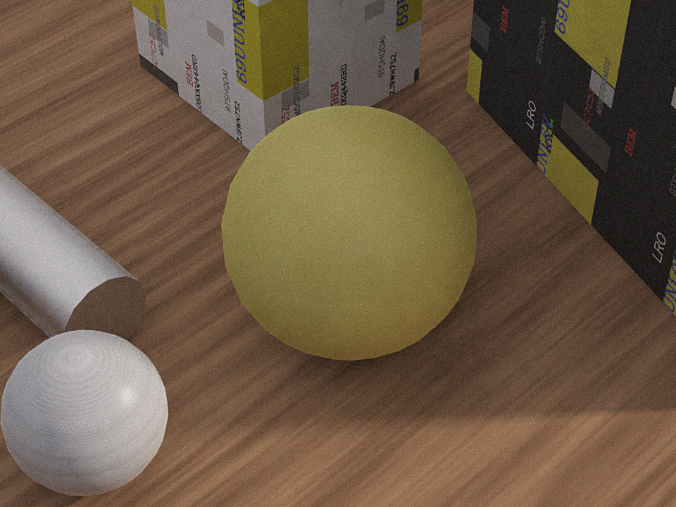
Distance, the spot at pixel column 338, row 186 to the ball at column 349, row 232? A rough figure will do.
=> 1cm
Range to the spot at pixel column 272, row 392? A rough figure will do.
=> 35cm
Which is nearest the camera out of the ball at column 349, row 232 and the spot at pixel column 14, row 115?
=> The ball at column 349, row 232
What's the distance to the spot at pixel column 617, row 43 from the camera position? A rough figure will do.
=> 35cm
